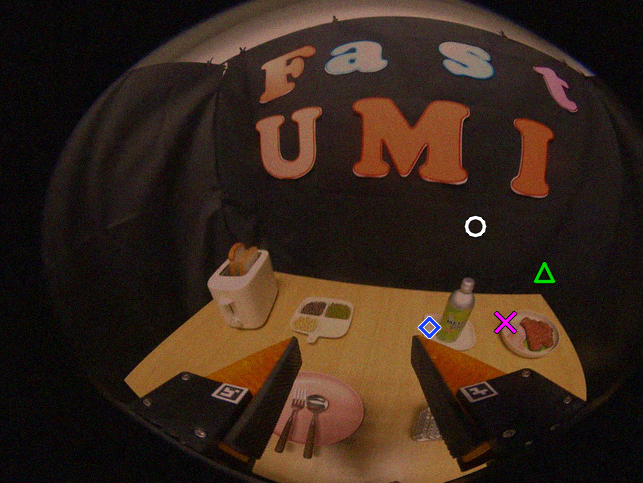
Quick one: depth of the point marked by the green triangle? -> 480 mm
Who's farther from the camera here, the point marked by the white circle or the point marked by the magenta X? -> the point marked by the white circle
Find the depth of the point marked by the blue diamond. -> 460 mm
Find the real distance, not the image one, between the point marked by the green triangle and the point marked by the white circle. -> 386 mm
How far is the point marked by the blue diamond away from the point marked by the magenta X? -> 216 mm
